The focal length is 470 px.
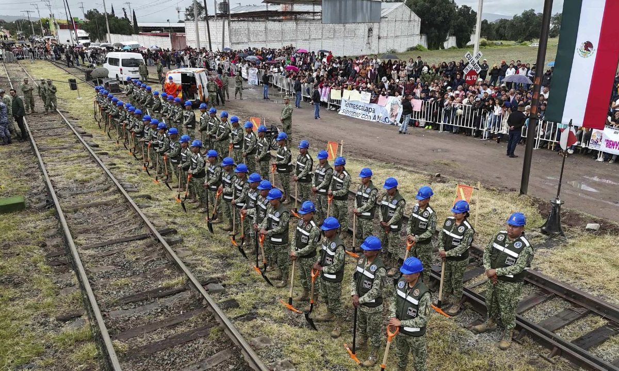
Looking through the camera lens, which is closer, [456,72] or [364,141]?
[364,141]

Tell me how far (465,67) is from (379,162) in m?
10.0

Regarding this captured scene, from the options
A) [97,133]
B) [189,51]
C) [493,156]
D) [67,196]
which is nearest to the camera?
[67,196]

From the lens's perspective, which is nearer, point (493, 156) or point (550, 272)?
point (550, 272)

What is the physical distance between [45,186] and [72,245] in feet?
17.8

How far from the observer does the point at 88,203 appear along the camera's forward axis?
12336 millimetres

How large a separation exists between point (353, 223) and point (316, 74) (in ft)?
62.4

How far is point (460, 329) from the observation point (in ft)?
23.5

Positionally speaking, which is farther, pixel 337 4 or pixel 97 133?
pixel 337 4

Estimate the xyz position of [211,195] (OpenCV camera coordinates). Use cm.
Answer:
(-243, 24, 1169)

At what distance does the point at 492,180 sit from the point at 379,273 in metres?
8.79

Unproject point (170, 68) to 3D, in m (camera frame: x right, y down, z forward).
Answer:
(-13.54, -11.43, 45.78)

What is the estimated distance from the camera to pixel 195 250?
981 centimetres

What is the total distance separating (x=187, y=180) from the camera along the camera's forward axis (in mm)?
12461

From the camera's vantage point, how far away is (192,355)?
6527 millimetres

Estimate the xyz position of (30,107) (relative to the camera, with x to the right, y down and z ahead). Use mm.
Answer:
(-15153, -4247, 25547)

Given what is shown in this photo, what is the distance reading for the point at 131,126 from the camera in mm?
17125

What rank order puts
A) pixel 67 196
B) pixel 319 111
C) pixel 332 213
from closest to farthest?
pixel 332 213, pixel 67 196, pixel 319 111

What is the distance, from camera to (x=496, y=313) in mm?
7031

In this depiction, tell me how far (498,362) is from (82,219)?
9583 millimetres

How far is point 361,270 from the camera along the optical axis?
633 cm

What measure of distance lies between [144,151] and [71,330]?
33.7 feet

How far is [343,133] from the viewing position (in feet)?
66.9
